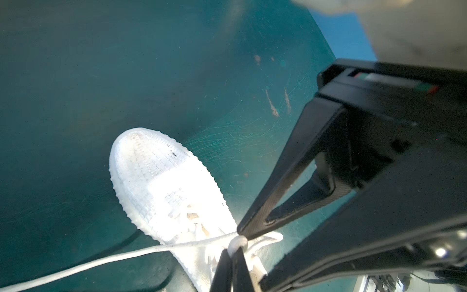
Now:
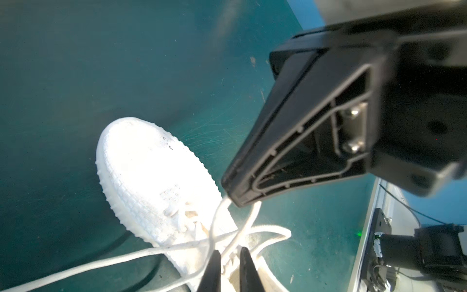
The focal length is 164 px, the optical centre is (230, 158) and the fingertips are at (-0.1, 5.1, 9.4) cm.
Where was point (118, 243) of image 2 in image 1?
[130, 240]
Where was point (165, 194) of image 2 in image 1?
[170, 197]
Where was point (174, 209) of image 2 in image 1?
[177, 212]
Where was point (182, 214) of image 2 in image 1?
[184, 216]
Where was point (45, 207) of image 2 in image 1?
[70, 209]
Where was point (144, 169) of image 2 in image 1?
[151, 174]
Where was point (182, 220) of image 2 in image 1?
[184, 222]
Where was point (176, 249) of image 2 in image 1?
[179, 247]
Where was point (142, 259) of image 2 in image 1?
[151, 254]
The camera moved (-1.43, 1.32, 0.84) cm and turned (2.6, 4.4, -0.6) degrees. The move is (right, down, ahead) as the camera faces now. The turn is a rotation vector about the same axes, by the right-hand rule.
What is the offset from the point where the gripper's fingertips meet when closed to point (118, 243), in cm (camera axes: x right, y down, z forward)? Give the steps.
In image 1: (130, 240)
Lens distortion: small, but non-square pixels can throw off triangulation
Estimated depth ~ 15.0 cm
Right of the camera ~ -10.3 cm
Down from the camera ~ 7.3 cm
From the fingertips = (right, down, depth) - fingertips = (-10.3, 7.3, 15.0) - (-0.1, 5.1, 9.4) = (-10.2, 2.2, 5.6) cm
Between the fingers? no
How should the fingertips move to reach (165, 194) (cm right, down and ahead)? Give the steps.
In image 1: (170, 197)
Lens distortion: small
With the camera's turn undone = (170, 197) rotated by (-2.6, -4.4, 0.6) degrees = (154, 206)
Shift in y = 206 - 194 = 12 px
Pixels from centre = 206 - 158 = 48 px
Depth = (focal length * move down - pixels from centre * move ahead) / shift = (164 * 1.32 - 48 * 0.84) / 12 = (216.48 - 40.32) / 12 = 176.16 / 12 = 14.7 cm
Right of the camera ~ -5.8 cm
Down from the camera ~ 3.0 cm
From the fingertips = (right, down, depth) - fingertips = (-5.8, 3.0, 14.7) - (-0.1, 5.1, 9.4) = (-5.7, -2.1, 5.3) cm
Between the fingers? no
